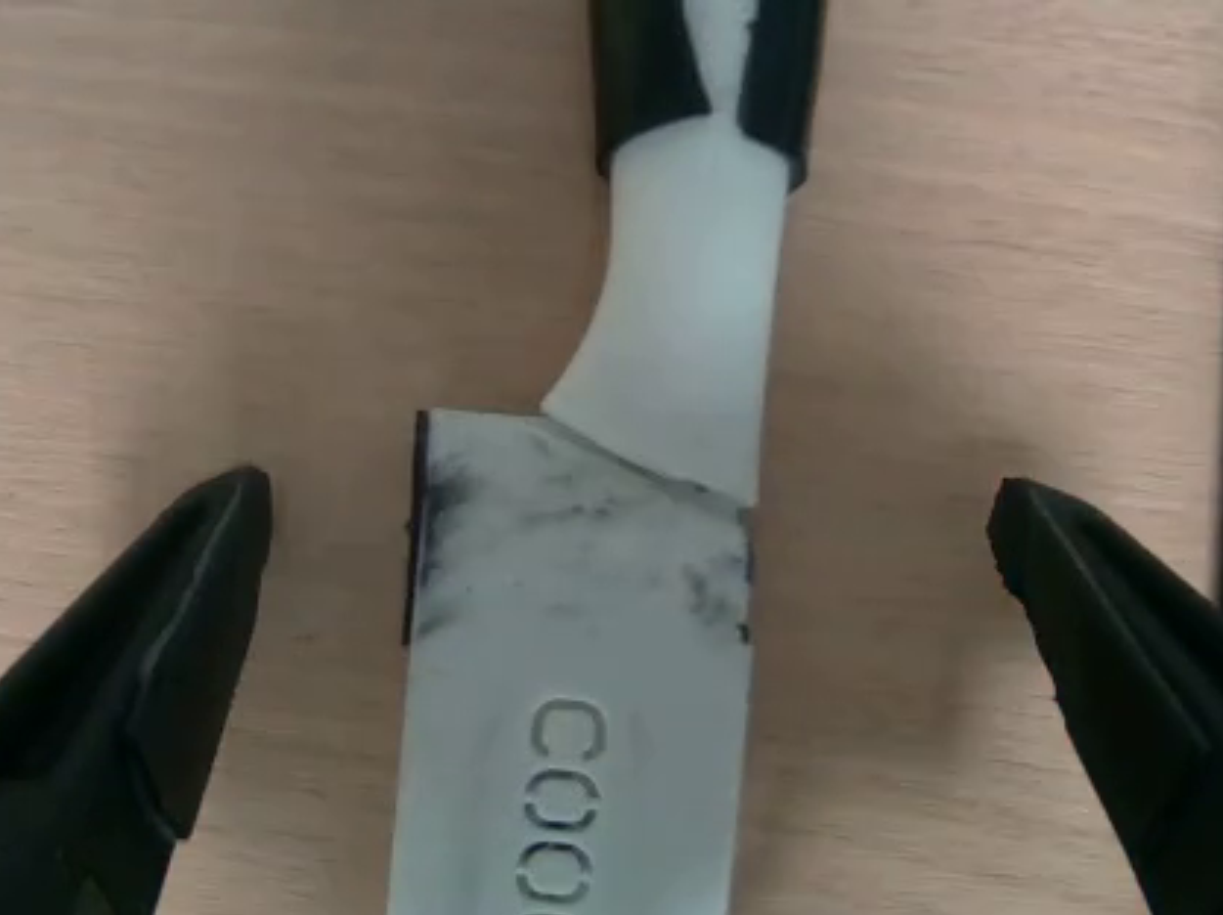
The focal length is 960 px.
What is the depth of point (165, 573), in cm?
10.4
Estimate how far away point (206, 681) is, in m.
0.106
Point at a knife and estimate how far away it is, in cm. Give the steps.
Location: (579, 766)
Edges: (416, 496), (751, 530)
Apparent size = √((751 − 416)² + (530 − 496)²) = 337 px
Actual size ≈ 4.5 cm
Distance = focal length × actual size ÷ apparent size = 960 × 4.5 ÷ 337 = 12.8 cm
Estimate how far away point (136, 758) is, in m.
0.087
